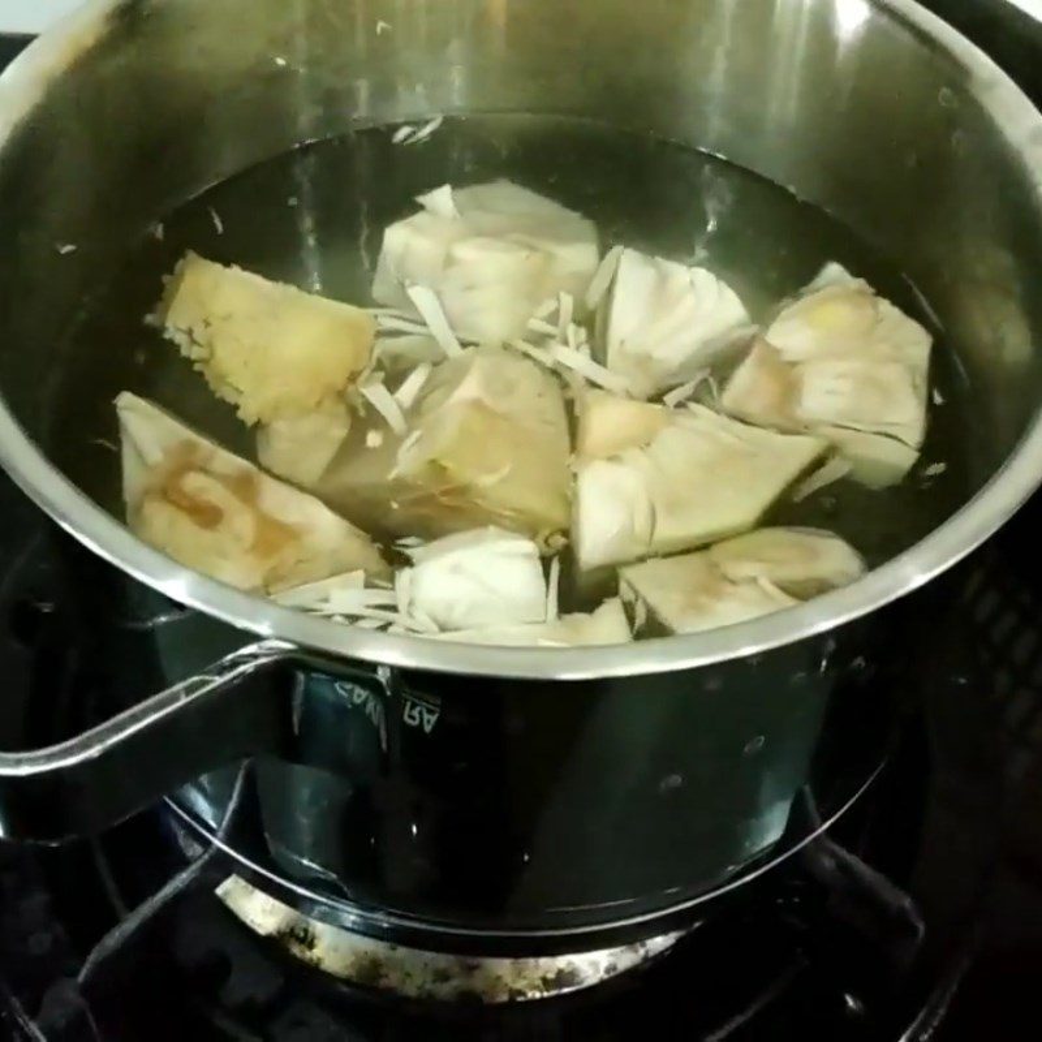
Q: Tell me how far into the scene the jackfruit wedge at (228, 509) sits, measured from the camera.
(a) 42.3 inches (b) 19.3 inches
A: (b)
